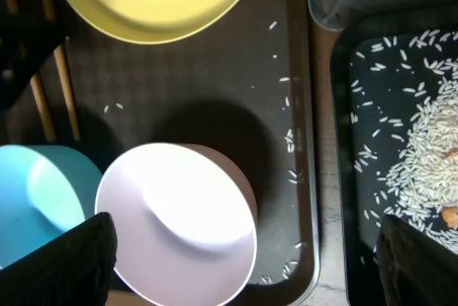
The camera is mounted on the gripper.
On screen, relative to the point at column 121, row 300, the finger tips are higher.
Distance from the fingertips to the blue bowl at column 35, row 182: 275 mm.
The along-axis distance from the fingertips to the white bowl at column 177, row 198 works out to 141 mm.
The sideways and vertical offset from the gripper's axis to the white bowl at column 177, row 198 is 53 mm to the left and 93 mm down.
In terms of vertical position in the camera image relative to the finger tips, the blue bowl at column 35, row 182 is further up.
